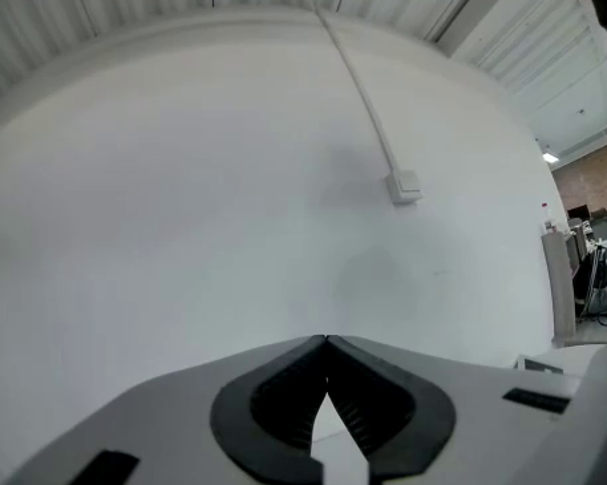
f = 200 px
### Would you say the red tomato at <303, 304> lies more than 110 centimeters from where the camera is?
I can't find the red tomato in this picture.

